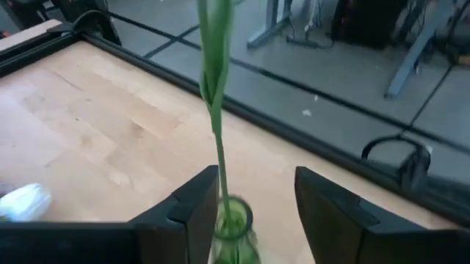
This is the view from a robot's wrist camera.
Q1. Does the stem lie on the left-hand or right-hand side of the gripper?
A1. Left.

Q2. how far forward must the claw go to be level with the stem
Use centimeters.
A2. About 5.2 centimeters.

